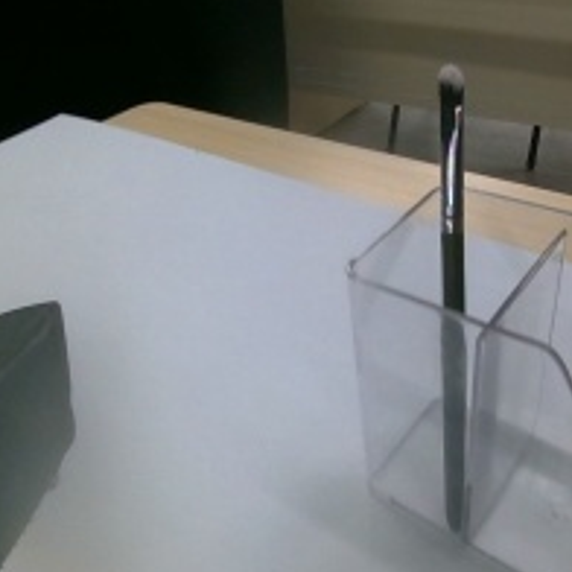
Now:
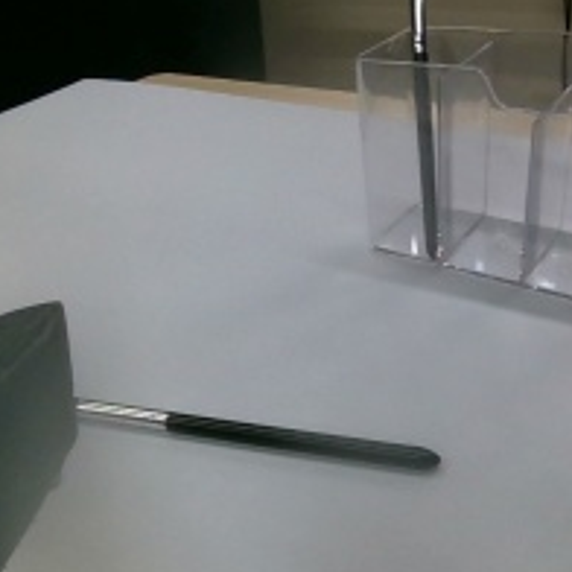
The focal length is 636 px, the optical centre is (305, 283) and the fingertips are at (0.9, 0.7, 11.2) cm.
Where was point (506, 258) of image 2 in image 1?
[565, 547]
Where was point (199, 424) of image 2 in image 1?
out of view
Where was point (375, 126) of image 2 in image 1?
[375, 362]
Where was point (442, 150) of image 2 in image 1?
[478, 411]
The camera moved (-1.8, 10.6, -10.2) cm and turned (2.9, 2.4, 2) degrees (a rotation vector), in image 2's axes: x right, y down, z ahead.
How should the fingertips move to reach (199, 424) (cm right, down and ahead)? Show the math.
In image 1: out of view, so can't triangulate
Depth ≈ 23.8 cm
Right of the camera = (x − centre x) × depth / focal length = (199 − 305) × 23.8 / 636 = -4.0 cm
Down from the camera = (y − centre y) × depth / focal length = (424 − 283) × 23.8 / 636 = 5.3 cm
From the fingertips = (right, down, depth) − fingertips = (-4.0, 5.3, 23.8) − (0.9, 0.7, 11.2) = (-4.9, 4.6, 12.6) cm
Between the fingers? no
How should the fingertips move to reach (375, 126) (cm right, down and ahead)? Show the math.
In image 1: (375, 362)
Lens distortion: small
With the camera's turn undone = (375, 362) rotated by (-2.9, -2.4, -2) degrees = (352, 393)
Disparity in y = 393 − 126 = 267 px
Pixels from centre = 393 − 283 = 110 px
Depth = (focal length × move down − pixels from centre × move ahead) / disparity = (636 × 10.6 − 110 × (-10.2)) / 267 = (6741.6 − (-1122)) / 267 = 7863.6 / 267 = 29.5 cm
Right of the camera = (x − centre x) × depth / focal length = (375 − 305) × 29.5 / 636 = 3.2 cm
Down from the camera = (y − centre y) × depth / focal length = (126 − 283) × 29.5 / 636 = -7.3 cm
From the fingertips = (right, down, depth) − fingertips = (3.2, -7.3, 29.5) − (0.9, 0.7, 11.2) = (2.3, -8.0, 18.3) cm
Between the fingers? no
